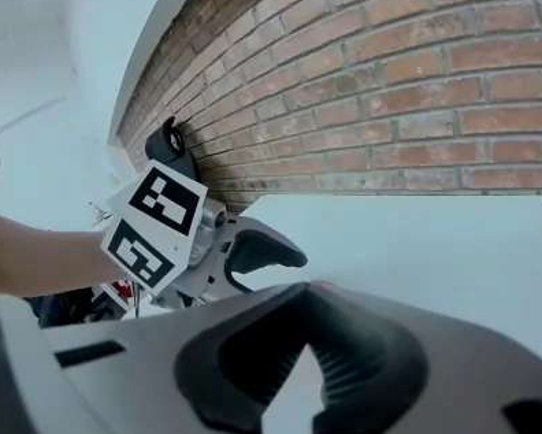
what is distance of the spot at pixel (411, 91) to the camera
27.0 cm
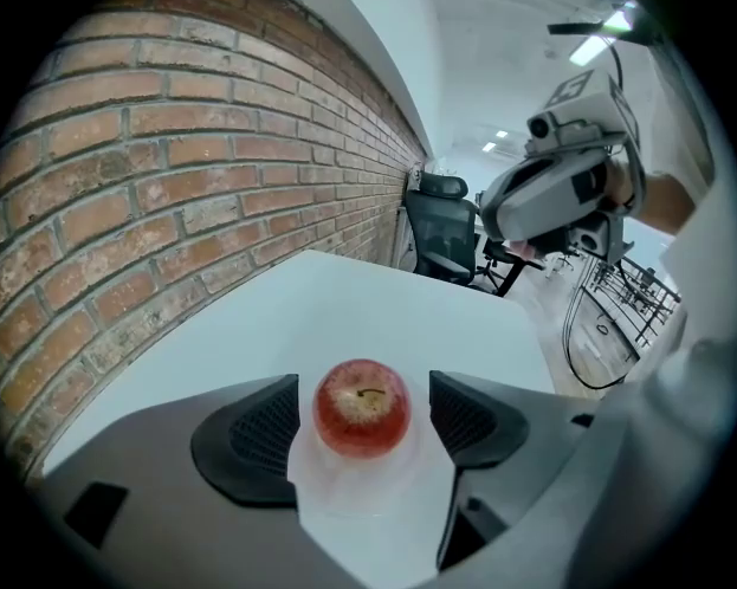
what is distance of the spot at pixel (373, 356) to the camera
22.8 cm
